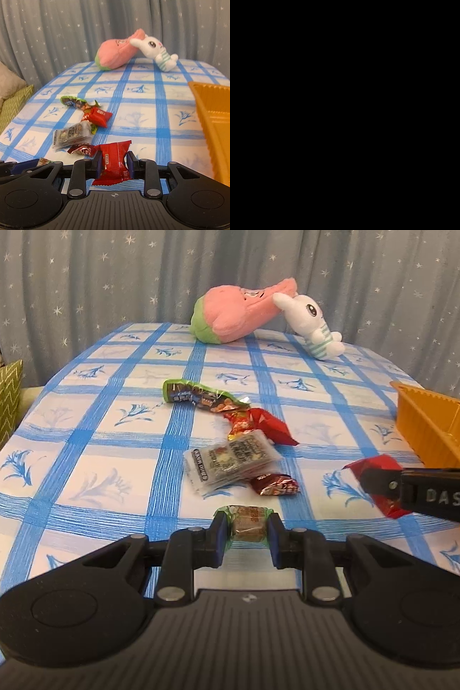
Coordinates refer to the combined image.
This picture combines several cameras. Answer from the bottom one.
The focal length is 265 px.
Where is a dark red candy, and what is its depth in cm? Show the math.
Pixel: (277, 485)
Endpoints: (249, 484), (298, 484)
Size in the image = 298 - 249 = 49 px
Real size ~ 4.3 cm
Distance from the camera = focal length * real size / size in the image = 265 * 4.3 / 49 = 23.3 cm
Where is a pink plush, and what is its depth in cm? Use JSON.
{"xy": [238, 315], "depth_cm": 46.2}
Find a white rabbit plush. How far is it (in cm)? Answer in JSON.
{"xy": [313, 325], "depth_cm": 48.7}
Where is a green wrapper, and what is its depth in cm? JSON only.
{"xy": [192, 396], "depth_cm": 31.4}
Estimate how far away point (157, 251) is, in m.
0.541
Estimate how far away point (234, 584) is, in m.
0.167
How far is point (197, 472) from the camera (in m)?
0.225
